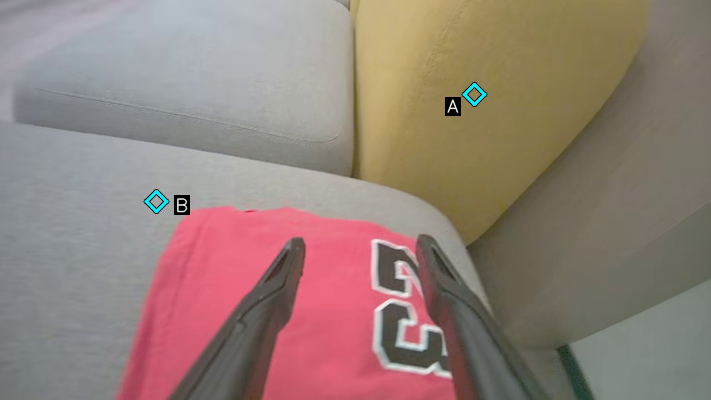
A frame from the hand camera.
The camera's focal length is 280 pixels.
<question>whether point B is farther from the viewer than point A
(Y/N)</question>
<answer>N</answer>
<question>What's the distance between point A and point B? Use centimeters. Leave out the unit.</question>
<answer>39.0</answer>
